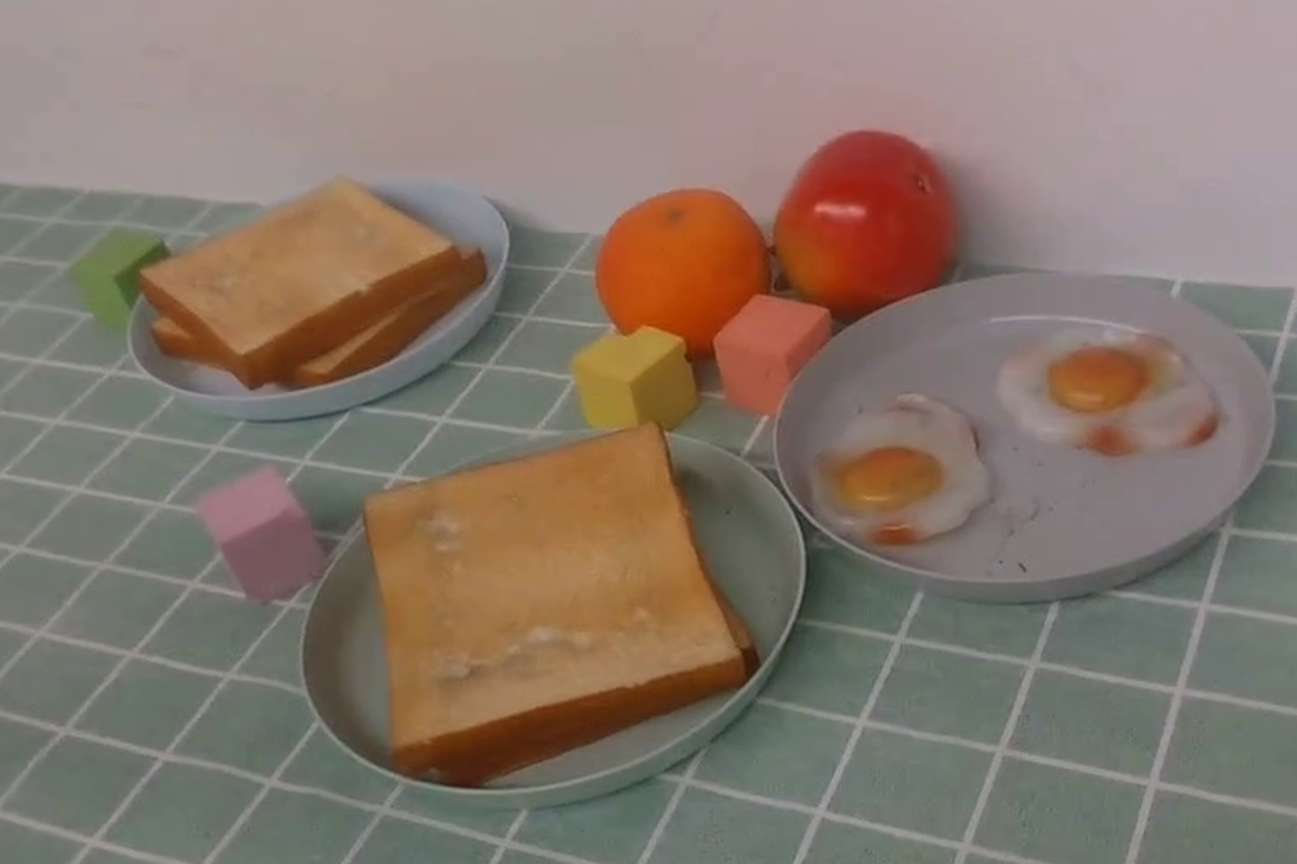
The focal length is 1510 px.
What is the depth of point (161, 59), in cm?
80.9
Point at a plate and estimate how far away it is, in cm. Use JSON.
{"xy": [1093, 516], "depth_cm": 55.6}
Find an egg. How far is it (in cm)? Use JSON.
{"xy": [901, 471], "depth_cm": 58.0}
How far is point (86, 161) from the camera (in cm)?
90.1
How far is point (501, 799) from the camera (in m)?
0.497
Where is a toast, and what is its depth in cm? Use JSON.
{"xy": [566, 630], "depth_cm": 50.9}
